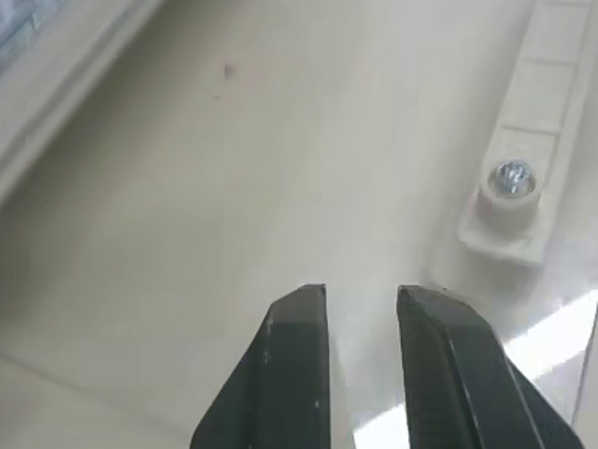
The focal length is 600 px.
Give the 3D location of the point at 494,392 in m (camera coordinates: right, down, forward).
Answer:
(0.022, 0.019, 0.066)

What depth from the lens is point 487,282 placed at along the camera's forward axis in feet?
0.437

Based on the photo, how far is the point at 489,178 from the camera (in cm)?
13.3

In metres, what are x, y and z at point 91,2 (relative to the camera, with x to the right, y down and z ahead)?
(-0.049, -0.053, 0.148)

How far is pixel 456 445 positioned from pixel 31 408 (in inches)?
4.49

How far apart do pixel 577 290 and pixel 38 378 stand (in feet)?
0.419

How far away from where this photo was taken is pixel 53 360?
0.147 meters

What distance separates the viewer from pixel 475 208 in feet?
0.448

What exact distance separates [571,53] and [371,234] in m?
0.072

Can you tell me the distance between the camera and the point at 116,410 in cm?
13.7

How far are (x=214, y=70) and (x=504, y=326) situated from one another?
12.5 centimetres

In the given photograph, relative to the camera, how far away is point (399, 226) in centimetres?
14.9

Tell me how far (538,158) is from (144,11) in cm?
10.9

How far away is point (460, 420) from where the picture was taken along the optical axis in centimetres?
6.4

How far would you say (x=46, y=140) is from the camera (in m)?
0.138

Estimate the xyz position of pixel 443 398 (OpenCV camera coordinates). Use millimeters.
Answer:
(17, 21, 69)

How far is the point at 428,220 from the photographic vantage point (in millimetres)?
148
